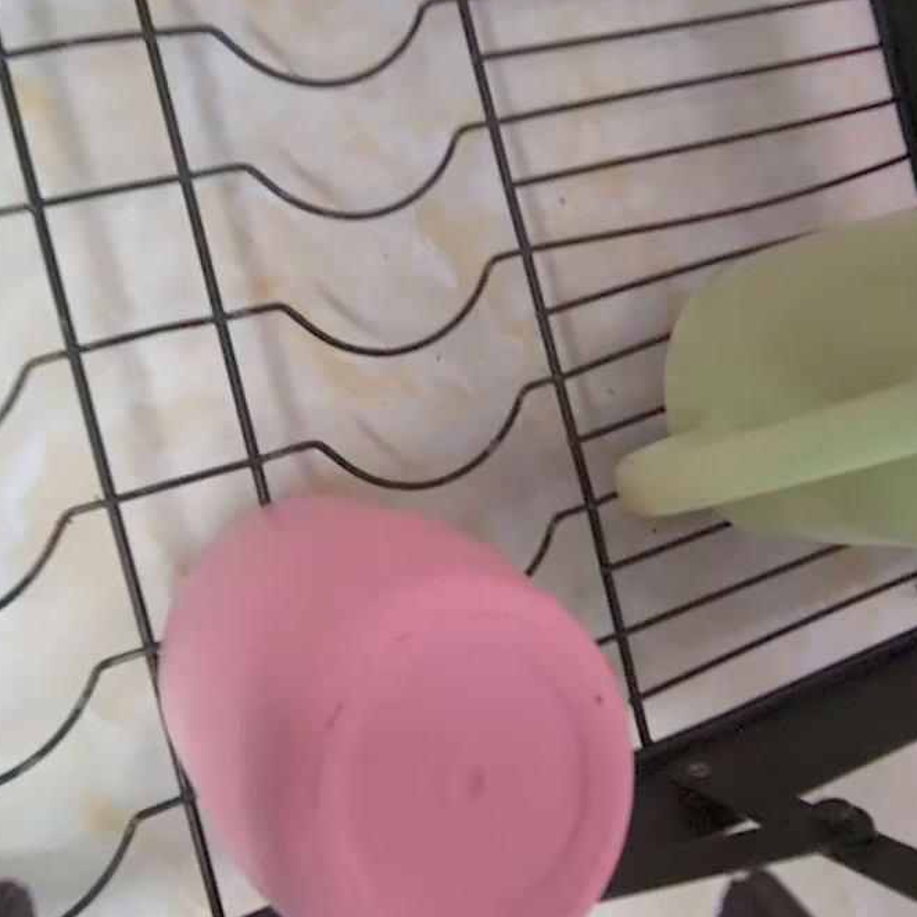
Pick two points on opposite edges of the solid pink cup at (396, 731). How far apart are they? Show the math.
True span ≈ 6.1 cm
Edge pixels: (261, 892), (527, 578)
Span in pixels = sqrt((527 - 261)^2 + (892 - 578)^2) = 412 px
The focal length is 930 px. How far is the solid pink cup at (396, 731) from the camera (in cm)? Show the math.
Distance from the camera = focal length * true span / span in pixels = 930 * 6.1 / 412 = 13.8 cm
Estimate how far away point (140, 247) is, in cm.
25.0
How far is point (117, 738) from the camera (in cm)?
24.6
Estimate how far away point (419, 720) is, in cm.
13.9
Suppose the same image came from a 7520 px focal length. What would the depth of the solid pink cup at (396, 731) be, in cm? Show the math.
Distance from the camera = focal length * true span / span in pixels = 7520 * 6.1 / 412 = 111.3 cm
